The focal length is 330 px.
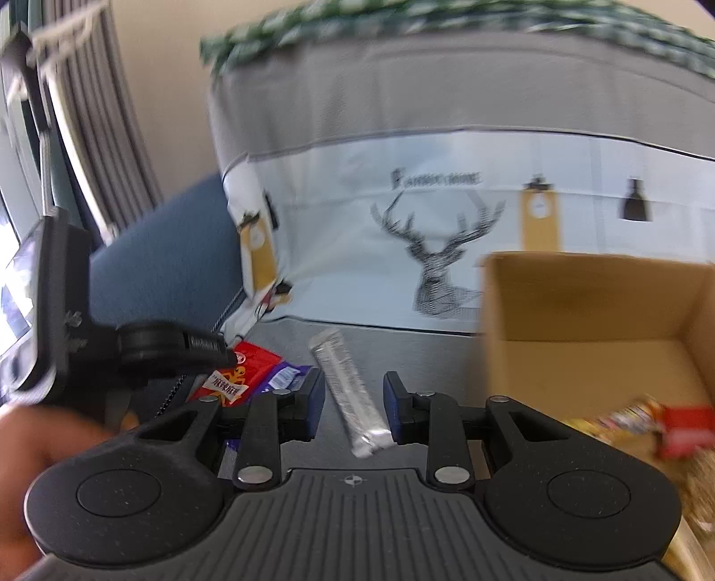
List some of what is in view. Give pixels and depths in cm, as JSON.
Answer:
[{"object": "deer-print backrest", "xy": [425, 250], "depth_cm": 46.2}, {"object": "open cardboard box", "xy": [581, 313], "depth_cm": 26.7}, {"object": "silver packet", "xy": [349, 389], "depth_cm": 31.7}, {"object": "red packet", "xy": [255, 360], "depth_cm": 34.4}]

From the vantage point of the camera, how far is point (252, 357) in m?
0.348

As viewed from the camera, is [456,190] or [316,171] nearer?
[456,190]

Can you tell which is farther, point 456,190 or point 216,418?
point 456,190

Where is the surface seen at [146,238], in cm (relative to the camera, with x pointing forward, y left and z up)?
(35.2, 25.7, 7.6)

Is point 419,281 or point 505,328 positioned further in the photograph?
point 419,281

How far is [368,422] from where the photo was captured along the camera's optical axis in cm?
28.6

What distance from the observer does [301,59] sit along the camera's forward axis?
41.8 cm

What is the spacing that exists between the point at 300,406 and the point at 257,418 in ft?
0.062

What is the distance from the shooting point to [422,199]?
45.4cm

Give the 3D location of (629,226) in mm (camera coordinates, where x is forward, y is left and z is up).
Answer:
(361, -408, 109)

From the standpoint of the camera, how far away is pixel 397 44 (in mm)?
380

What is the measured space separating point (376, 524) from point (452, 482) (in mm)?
18

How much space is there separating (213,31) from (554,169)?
75.0cm

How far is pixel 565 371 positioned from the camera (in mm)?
264

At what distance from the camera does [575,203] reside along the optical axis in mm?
390

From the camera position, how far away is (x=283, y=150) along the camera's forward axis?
0.479m

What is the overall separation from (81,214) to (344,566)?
84.5 cm
